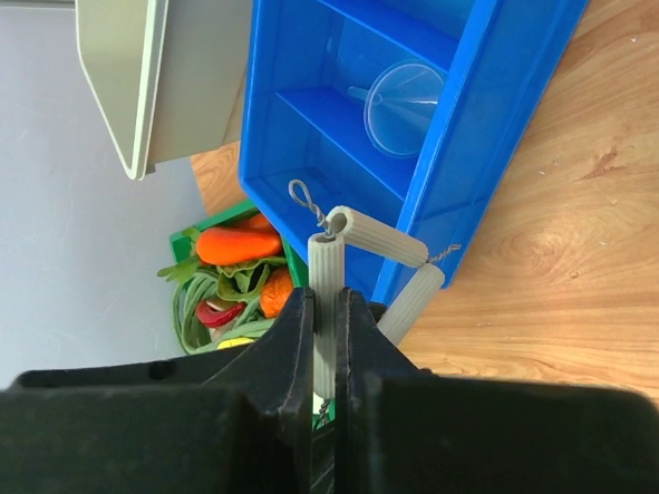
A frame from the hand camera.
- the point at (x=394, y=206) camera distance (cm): 40
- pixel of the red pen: not in this picture
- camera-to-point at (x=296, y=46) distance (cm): 37
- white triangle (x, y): (x=338, y=260)
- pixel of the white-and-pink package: not in frame
